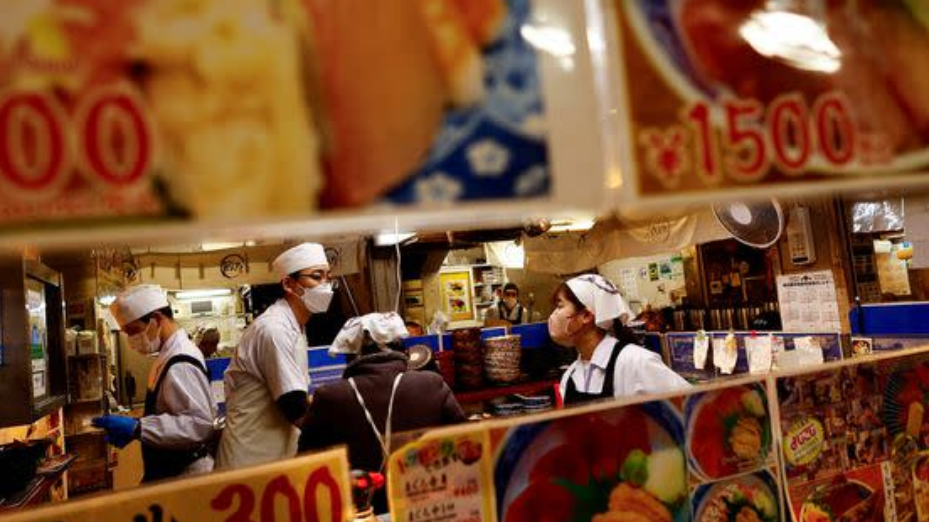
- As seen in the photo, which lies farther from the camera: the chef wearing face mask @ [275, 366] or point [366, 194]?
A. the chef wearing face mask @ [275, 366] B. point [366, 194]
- A
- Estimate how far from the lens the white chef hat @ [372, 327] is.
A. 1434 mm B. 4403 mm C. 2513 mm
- C
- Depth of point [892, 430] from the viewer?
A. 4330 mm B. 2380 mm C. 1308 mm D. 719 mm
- C
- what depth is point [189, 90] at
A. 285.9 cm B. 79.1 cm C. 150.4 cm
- B
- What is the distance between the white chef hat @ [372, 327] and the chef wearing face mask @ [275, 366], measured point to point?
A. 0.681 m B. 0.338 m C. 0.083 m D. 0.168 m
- B
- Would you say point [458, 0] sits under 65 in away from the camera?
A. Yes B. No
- A
